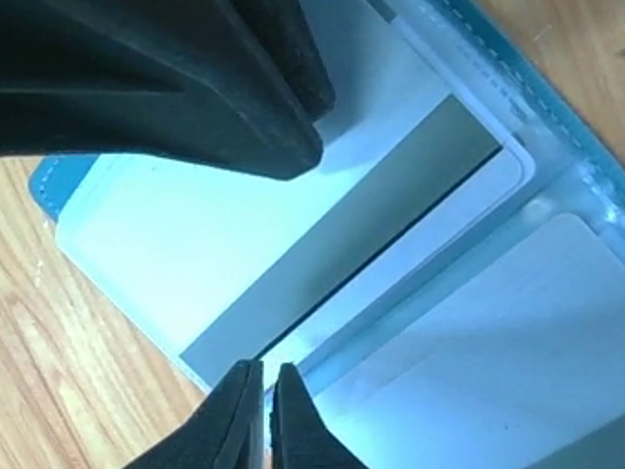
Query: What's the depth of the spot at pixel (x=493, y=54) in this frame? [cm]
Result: 13.4 cm
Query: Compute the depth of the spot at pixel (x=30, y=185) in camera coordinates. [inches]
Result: 7.4 in
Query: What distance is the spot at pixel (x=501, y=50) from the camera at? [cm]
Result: 13.4 cm
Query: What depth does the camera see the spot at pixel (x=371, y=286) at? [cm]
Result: 15.1 cm
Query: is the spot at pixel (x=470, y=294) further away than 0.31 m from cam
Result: no
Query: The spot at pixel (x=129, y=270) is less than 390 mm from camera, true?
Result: yes
